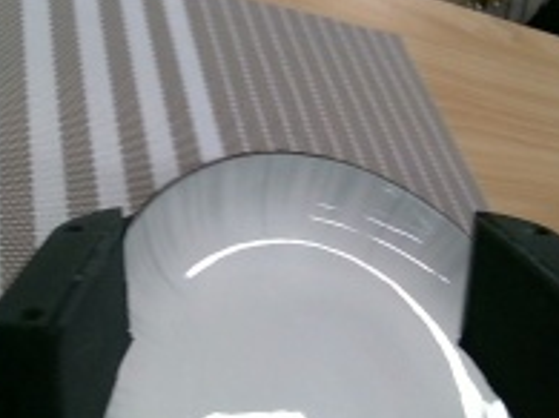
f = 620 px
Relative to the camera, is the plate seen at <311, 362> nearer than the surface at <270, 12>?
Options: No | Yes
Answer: Yes
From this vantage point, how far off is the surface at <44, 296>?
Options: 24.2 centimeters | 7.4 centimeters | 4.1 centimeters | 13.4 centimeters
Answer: 7.4 centimeters
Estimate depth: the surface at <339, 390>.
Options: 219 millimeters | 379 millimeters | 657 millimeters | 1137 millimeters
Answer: 219 millimeters
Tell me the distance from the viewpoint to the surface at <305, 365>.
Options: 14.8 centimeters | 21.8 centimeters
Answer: 21.8 centimeters
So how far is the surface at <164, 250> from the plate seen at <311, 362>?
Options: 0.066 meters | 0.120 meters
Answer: 0.066 meters
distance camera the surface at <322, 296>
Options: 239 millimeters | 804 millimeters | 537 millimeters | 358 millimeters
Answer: 239 millimeters
